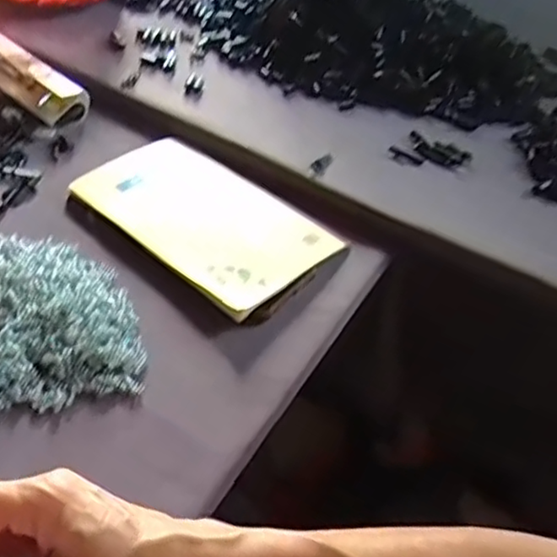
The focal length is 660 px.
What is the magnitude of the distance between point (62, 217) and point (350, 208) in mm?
256

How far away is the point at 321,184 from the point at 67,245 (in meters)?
0.240

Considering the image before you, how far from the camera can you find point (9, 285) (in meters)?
0.456

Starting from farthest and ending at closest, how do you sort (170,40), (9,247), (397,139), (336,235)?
(170,40), (397,139), (336,235), (9,247)

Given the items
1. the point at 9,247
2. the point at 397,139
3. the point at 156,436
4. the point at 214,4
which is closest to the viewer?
the point at 156,436

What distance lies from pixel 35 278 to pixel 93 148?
21.9 centimetres

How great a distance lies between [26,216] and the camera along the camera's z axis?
547 millimetres

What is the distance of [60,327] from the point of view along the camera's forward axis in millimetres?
446

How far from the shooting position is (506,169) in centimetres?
69.0

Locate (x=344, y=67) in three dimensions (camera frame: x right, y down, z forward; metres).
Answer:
(0.070, -0.233, 0.750)

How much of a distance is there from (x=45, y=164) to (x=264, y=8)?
0.352m

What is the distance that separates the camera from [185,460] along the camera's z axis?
1.345ft

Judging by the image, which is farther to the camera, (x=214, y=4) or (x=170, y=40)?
(x=214, y=4)

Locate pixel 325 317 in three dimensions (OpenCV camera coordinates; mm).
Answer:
(34, 30, 522)

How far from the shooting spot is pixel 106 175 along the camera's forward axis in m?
0.586

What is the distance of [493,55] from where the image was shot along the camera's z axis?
2.531 ft

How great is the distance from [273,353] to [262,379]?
24mm

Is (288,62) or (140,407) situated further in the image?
(288,62)

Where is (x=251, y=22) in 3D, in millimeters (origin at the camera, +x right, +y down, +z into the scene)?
(-35, -301, 783)

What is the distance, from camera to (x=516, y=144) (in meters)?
0.724

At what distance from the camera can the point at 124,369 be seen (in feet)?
1.455

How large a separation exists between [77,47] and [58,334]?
0.426 meters
